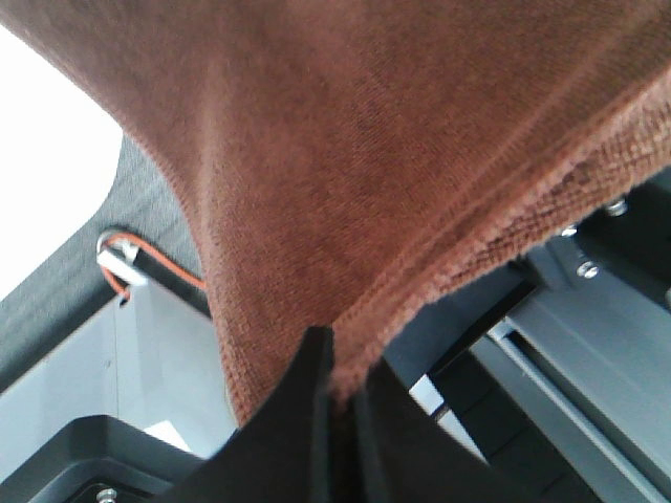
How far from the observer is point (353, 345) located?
10.5 centimetres

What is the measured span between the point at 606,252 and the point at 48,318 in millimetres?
965

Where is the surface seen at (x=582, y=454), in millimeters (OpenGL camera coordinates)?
(167, -151, -351)

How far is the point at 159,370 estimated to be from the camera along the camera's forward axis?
74.9 cm

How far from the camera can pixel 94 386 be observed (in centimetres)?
75.4

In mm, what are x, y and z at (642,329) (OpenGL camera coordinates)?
(186, -61, -315)

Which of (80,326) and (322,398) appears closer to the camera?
(322,398)

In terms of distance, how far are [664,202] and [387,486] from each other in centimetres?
23.6

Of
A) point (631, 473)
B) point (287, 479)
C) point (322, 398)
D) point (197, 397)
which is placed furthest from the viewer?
point (197, 397)

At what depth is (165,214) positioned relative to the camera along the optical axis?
956 millimetres

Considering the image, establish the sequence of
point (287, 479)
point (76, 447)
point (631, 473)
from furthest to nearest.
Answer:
point (631, 473) > point (76, 447) > point (287, 479)

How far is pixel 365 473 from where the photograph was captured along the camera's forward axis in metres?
0.065

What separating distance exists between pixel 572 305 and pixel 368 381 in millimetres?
297

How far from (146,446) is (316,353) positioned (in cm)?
19.4

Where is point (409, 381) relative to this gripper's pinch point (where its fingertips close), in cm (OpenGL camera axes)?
(5.2, -7.4, -23.7)

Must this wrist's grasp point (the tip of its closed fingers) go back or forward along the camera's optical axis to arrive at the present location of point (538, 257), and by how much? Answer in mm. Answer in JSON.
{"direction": "forward", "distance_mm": 147}

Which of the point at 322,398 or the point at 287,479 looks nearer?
the point at 287,479

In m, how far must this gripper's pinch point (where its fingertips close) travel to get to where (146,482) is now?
0.179

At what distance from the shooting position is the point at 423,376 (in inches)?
14.27

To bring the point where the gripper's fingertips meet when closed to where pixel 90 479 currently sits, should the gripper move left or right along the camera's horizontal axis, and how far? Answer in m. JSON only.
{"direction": "left", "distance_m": 0.108}

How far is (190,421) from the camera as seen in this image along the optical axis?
703 millimetres

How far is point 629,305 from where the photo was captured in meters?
0.326

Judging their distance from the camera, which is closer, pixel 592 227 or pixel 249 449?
pixel 249 449

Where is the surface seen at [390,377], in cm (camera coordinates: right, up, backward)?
(1.0, -2.7, -9.3)

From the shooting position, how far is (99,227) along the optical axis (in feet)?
3.027

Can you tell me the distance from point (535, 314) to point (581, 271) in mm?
88

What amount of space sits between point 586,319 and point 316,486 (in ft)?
1.057
